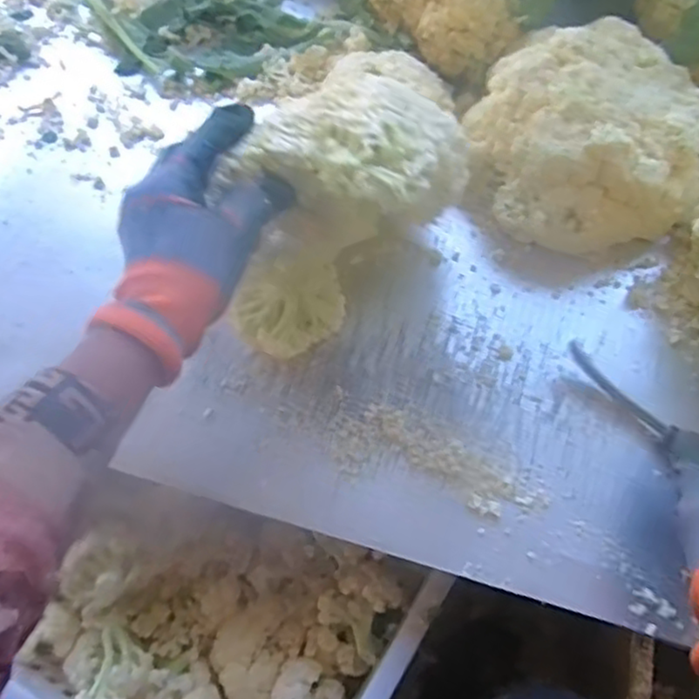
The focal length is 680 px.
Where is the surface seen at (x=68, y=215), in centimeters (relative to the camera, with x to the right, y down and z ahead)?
(-22.2, -10.9, 55.3)

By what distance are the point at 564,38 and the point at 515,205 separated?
124 millimetres

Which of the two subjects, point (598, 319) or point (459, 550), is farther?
point (598, 319)

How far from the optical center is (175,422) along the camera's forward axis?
1.609 feet

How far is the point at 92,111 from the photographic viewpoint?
58.2 centimetres

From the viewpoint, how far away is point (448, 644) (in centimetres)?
72.8

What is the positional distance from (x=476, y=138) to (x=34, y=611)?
406mm

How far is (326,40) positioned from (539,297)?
296mm

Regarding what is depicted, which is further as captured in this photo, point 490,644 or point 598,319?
point 490,644

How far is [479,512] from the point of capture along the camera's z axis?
46.0 centimetres

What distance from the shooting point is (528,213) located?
487 millimetres

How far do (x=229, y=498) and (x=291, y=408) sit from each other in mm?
71

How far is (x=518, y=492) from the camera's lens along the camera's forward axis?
46.7 cm

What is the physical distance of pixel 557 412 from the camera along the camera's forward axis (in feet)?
1.590

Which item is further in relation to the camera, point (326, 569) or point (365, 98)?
point (326, 569)

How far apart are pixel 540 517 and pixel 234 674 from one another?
0.258 meters

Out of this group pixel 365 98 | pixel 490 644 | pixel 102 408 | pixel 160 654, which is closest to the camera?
pixel 102 408

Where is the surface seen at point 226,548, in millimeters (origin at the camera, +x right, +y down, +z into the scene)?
(-96, 156, 575)

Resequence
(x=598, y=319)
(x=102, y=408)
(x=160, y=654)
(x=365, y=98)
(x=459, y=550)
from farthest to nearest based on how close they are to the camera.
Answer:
(x=160, y=654)
(x=598, y=319)
(x=459, y=550)
(x=365, y=98)
(x=102, y=408)

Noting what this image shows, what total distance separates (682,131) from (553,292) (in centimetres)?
14.9

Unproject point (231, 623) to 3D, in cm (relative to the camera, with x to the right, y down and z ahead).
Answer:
(-8.7, 20.5, 55.1)

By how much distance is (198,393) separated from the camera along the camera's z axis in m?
0.498

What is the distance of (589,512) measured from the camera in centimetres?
45.9
